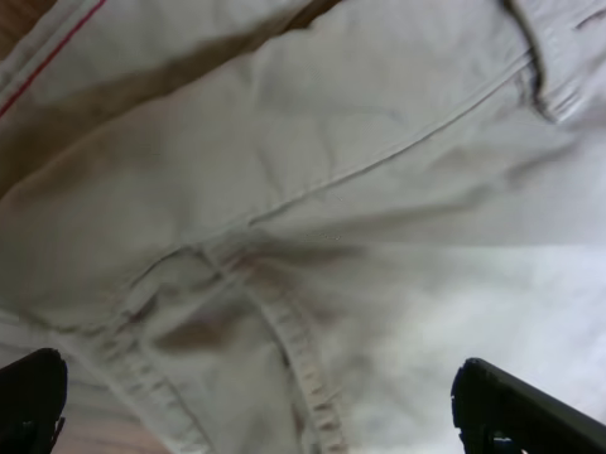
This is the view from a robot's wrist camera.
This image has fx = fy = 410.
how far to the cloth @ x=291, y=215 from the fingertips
0.045 metres.
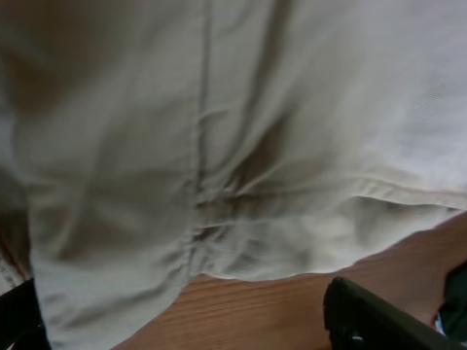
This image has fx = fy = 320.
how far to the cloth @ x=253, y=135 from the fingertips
0.054 metres.
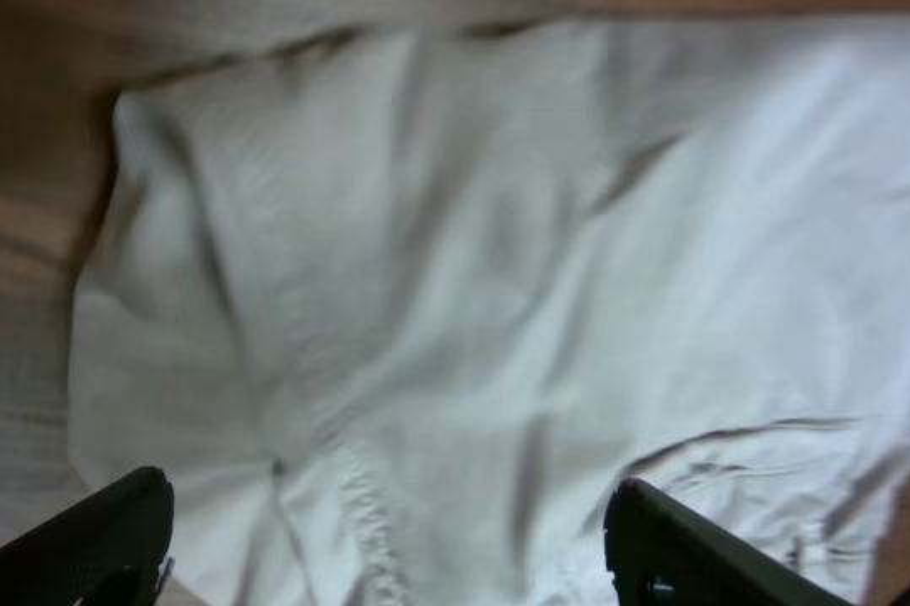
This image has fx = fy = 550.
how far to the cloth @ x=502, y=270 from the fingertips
0.104 metres.
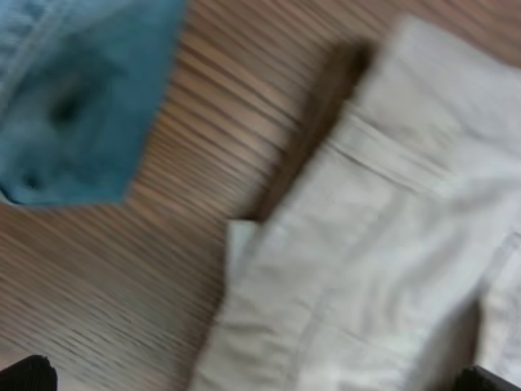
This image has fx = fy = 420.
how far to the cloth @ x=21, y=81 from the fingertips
0.110 metres.
